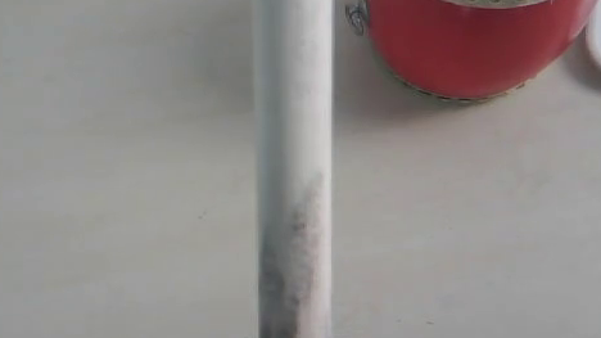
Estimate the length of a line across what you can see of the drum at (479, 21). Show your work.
True span ≈ 13.4 cm
Edges: (349, 21), (587, 21)
Span in pixels = 587 - 349 = 238 px
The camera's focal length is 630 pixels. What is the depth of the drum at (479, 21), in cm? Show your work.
Distance from the camera = focal length × true span / span in pixels = 630 × 13.4 / 238 = 35.5 cm
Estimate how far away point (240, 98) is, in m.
0.414
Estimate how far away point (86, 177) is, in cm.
39.9
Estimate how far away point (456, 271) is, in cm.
36.3
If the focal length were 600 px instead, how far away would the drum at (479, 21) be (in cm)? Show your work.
Distance from the camera = focal length × true span / span in pixels = 600 × 13.4 / 238 = 33.8 cm
